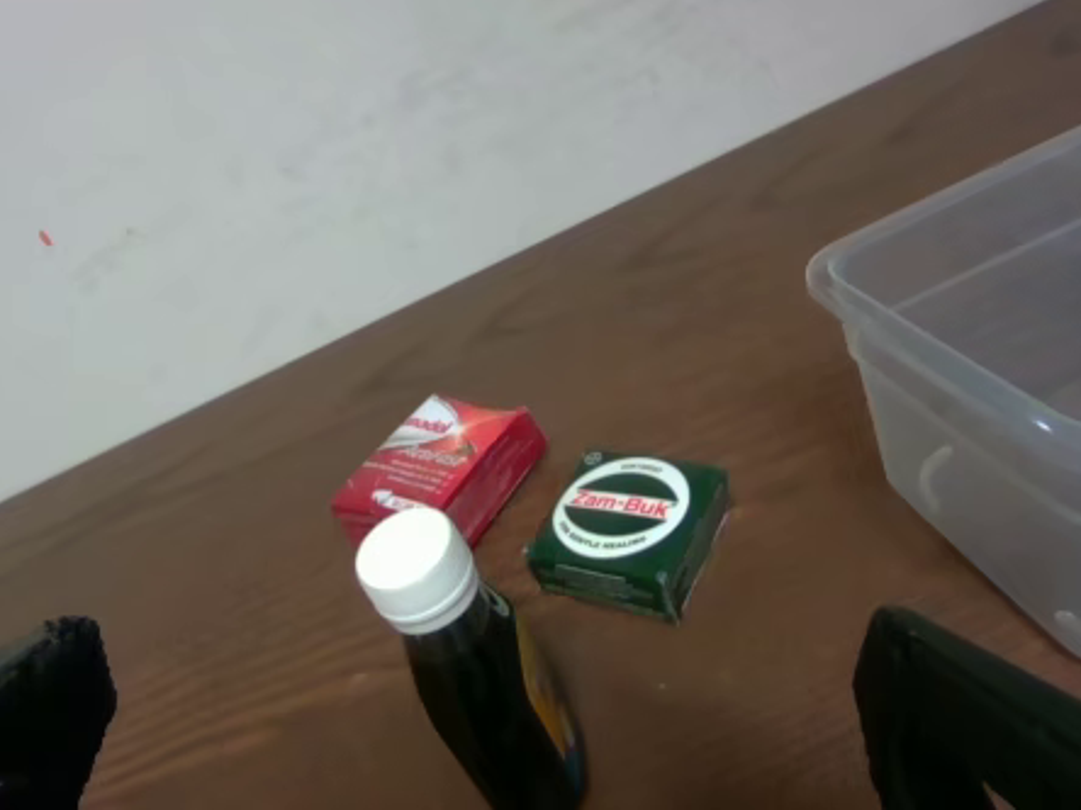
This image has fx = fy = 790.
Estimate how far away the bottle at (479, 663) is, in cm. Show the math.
Real size ≈ 3.5 cm
Endpoints: (419, 695), (527, 638)
Size in pixels = √((527 − 419)² + (695 − 638)²) = 122 px
Distance = focal length × real size / size in pixels = 790 × 3.5 / 122 = 22.7 cm
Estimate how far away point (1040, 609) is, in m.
0.240
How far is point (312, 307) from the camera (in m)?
0.636
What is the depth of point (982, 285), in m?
0.300
